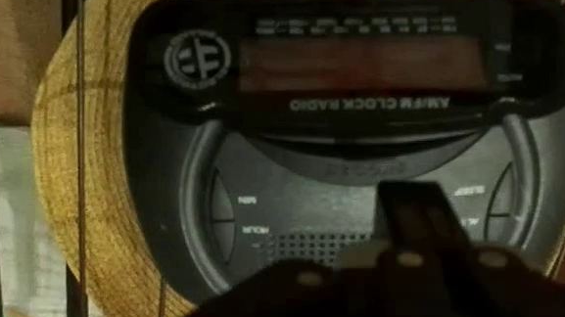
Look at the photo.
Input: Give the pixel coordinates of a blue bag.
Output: There isn't a blue bag in this view.
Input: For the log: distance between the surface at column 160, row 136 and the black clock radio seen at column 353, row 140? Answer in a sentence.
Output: The Euclidean distance from the surface at column 160, row 136 to the black clock radio seen at column 353, row 140 measures 2.1 inches.
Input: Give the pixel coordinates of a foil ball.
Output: This photo doesn't show any foil ball.
